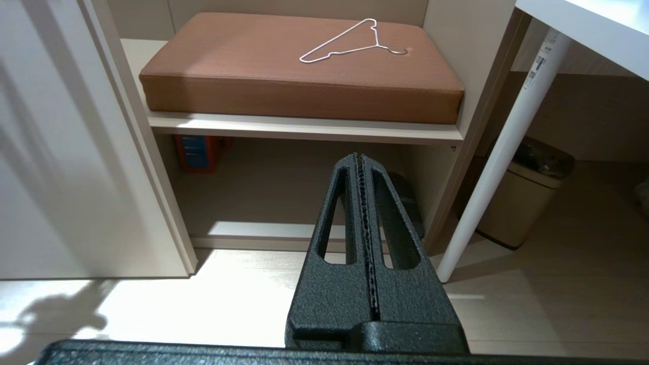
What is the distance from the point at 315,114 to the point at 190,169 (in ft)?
1.909

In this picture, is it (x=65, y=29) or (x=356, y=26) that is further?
(x=356, y=26)

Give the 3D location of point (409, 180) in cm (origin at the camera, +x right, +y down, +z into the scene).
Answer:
(28.0, -1.5, 108.5)

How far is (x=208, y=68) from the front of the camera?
68.7 cm

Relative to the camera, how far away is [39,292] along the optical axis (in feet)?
2.766

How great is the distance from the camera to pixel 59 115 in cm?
55.9

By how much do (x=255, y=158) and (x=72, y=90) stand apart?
0.661 meters

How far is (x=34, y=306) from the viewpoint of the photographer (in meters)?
0.817

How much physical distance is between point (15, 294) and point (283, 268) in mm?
687

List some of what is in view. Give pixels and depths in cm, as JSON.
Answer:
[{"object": "bin", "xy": [528, 203], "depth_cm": 88.4}]

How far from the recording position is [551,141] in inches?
52.28

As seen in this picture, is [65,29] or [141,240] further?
[141,240]

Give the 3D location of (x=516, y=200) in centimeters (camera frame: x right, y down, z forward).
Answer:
(53.4, 4.2, 90.4)

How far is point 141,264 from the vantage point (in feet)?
2.778

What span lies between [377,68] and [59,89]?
0.598 metres

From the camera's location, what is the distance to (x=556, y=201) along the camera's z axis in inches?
45.82

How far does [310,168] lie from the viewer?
3.764 ft
